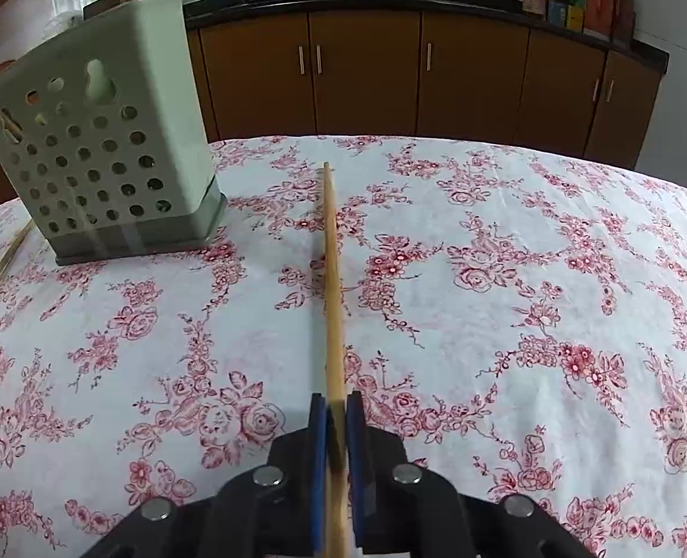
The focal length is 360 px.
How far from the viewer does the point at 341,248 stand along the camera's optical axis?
190 millimetres

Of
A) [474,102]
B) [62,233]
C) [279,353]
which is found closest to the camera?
[279,353]

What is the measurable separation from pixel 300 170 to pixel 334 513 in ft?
0.725

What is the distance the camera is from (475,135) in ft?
4.198

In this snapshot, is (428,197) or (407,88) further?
(407,88)

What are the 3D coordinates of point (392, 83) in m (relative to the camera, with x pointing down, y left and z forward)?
(-0.697, -0.172, 1.142)

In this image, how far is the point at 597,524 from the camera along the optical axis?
83 millimetres

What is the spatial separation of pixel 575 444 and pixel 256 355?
0.440ft

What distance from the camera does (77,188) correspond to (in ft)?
0.520

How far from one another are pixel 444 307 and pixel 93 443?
0.540 feet

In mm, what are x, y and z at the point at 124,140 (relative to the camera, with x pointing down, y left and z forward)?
(-70, 105, 144)

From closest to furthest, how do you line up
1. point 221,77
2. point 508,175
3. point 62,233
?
1. point 62,233
2. point 508,175
3. point 221,77

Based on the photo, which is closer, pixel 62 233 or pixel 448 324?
pixel 448 324

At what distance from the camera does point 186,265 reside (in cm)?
18.5

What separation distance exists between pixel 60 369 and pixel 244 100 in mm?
1258

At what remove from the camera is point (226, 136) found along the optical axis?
1.257m

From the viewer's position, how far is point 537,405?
0.399 ft

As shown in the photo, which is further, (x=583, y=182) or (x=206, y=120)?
(x=206, y=120)

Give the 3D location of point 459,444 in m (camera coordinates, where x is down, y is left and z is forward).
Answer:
(0.057, -0.041, 0.113)

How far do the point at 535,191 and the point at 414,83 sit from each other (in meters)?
1.104

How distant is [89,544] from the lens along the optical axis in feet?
0.261

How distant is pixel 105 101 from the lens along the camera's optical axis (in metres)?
0.126

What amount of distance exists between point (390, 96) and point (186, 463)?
1.313m
